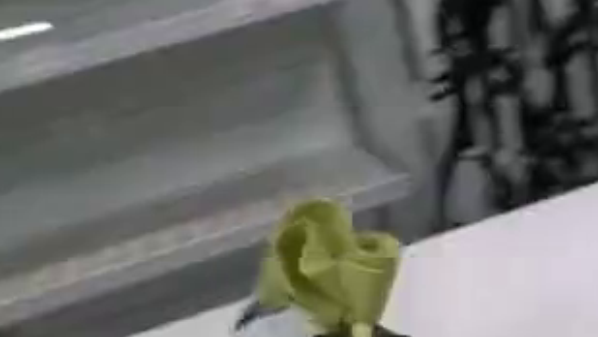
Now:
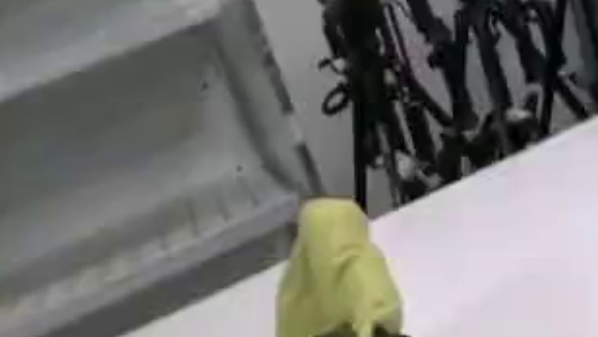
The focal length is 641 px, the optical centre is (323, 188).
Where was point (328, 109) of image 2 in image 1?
[431, 96]
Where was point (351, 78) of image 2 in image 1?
[456, 69]
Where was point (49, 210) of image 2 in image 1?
[151, 162]
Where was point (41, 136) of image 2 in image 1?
[153, 91]
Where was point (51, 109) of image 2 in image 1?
[165, 66]
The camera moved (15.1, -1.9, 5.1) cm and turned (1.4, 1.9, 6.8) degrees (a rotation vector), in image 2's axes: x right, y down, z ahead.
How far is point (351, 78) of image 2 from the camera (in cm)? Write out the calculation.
Match in image 1: (456, 69)
Lens distortion: small
With the camera's turn undone = (456, 69) rotated by (-1.4, -1.9, -6.8) degrees = (420, 72)
Parallax in x = 420 - 351 = 69 px
Pixels from centre = 420 - 323 = 97 px
Depth = (focal length * move right - pixels from centre * move ahead) / parallax = (641 * 15.1 - 97 * 5.1) / 69 = (9679.1 - 494.7) / 69 = 9184.4 / 69 = 133.1 cm
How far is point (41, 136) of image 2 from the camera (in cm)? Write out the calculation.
Match in image 1: (153, 91)
Lens distortion: small
With the camera's turn undone = (153, 91) rotated by (-1.4, -1.9, -6.8) degrees = (121, 128)
Parallax in x = 121 - 41 = 80 px
Pixels from centre = 121 - 323 = -202 px
Depth = (focal length * move right - pixels from centre * move ahead) / parallax = (641 * 15.1 - (-202) * 5.1) / 80 = (9679.1 - (-1030.2)) / 80 = 10709.3 / 80 = 133.9 cm
